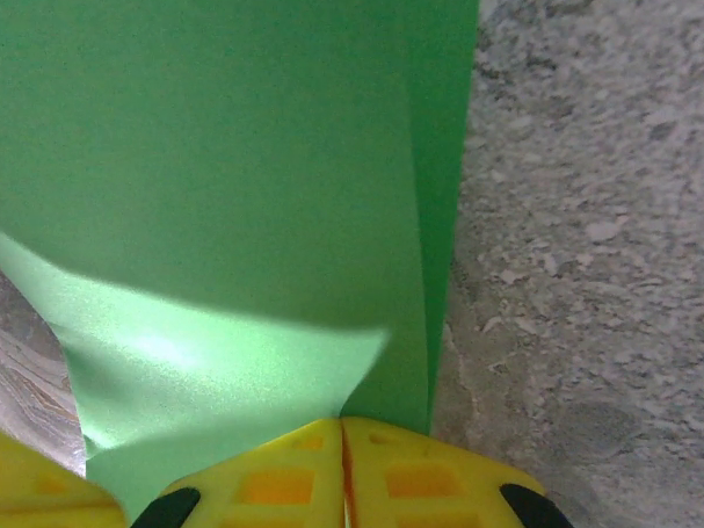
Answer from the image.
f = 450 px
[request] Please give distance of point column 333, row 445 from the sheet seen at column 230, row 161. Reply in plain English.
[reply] Roughly 5.1 centimeters.
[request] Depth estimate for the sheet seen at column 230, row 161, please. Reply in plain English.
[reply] The depth is 7.6 centimeters.
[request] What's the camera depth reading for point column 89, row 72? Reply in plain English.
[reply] Roughly 8.1 centimeters.
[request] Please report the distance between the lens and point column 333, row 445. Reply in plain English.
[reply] Roughly 7.6 centimeters from the viewpoint.
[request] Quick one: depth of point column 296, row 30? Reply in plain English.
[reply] Roughly 6.4 centimeters from the viewpoint.
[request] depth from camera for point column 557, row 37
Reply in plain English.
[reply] Approximately 5.4 centimeters.
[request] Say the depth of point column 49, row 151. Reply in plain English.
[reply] About 9.3 centimeters.
